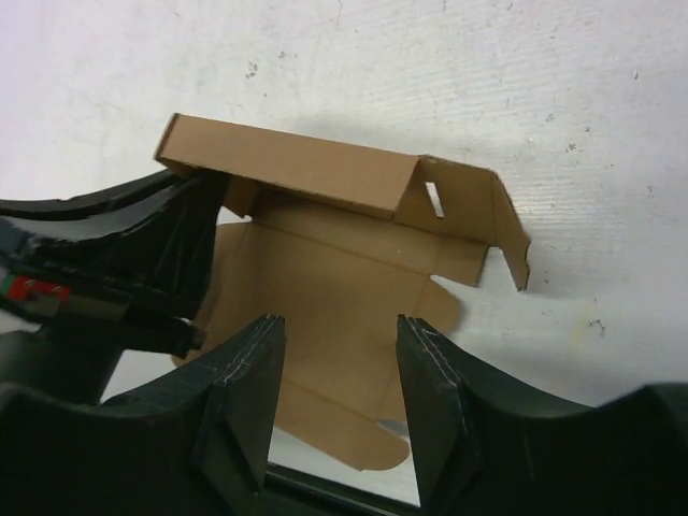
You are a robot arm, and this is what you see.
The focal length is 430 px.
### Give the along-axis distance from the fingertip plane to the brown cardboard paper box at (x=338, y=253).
Roughly 82 mm ahead of the tips.

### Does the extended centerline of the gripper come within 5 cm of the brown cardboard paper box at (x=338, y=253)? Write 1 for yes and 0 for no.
0

